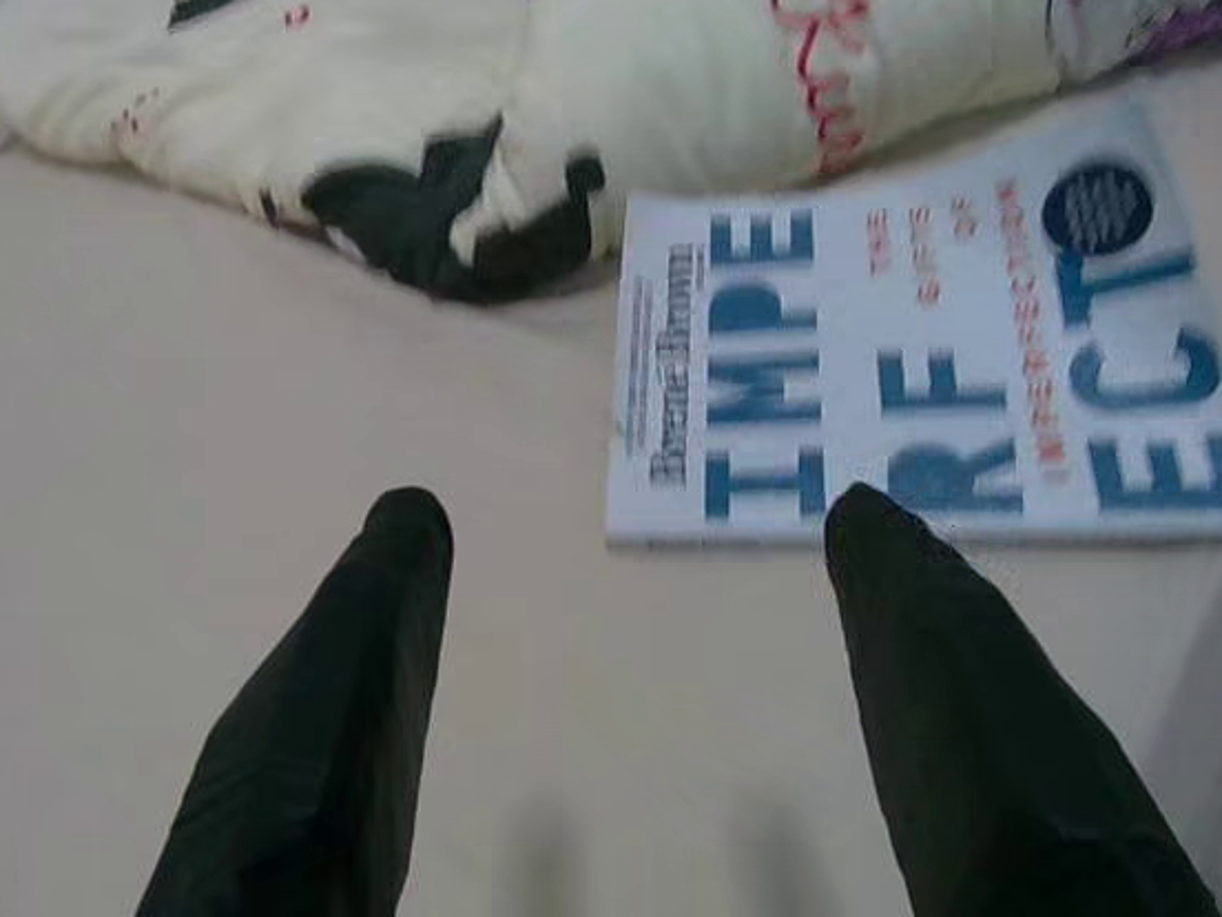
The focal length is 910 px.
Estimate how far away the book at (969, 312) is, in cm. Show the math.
Real span ≈ 19.5 cm
Edge pixels: (619, 315), (1214, 310)
Span in pixels = √((1214 - 619)² + (315 - 310)²) = 595 px
Depth = focal length × real span / span in pixels = 910 × 19.5 / 595 = 29.8 cm
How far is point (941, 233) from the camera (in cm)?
33.5
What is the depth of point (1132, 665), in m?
0.254
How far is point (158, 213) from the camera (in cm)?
56.0
